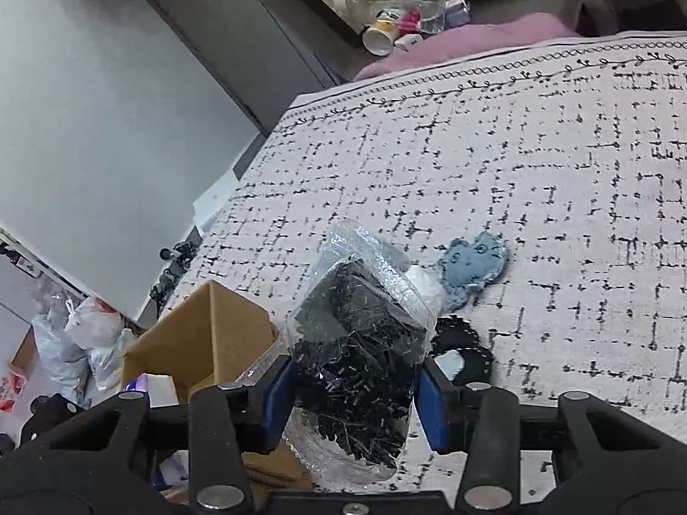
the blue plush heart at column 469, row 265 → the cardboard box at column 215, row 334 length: 0.209 m
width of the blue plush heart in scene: 0.059 m
